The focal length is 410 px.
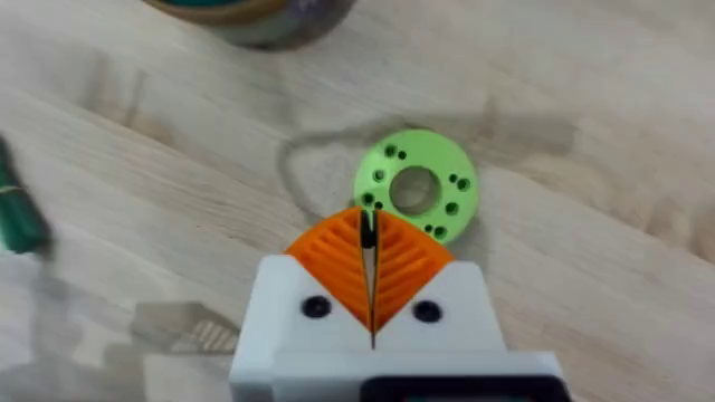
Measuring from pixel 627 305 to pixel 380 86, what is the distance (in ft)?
0.838

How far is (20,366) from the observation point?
34.4 centimetres

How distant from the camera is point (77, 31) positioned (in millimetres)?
307

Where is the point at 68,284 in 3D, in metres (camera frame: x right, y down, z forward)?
(-0.241, 0.073, 0.334)

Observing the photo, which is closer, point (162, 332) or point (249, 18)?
point (249, 18)

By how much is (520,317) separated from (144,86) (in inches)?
13.45

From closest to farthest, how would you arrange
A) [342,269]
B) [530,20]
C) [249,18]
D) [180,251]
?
[342,269] < [249,18] < [530,20] < [180,251]

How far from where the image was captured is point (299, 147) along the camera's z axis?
0.313 meters

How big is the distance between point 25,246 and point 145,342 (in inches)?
4.64

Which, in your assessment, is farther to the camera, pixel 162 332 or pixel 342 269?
pixel 162 332

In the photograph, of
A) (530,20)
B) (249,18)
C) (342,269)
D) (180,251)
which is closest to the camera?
(342,269)

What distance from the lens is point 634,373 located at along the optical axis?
1.059ft

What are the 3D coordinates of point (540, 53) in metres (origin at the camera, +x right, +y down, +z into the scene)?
(0.130, -0.104, 0.297)

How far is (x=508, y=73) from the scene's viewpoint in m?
0.300

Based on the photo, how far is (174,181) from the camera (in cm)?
32.0

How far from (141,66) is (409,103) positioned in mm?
205

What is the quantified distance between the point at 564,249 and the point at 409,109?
0.161 metres

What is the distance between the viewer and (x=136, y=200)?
32.3cm

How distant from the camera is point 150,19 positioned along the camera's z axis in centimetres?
30.4

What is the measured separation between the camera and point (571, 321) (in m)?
0.320

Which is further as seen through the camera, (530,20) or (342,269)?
(530,20)

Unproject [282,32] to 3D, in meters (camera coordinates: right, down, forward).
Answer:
(-0.053, -0.108, 0.272)

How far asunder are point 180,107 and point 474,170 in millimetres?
229
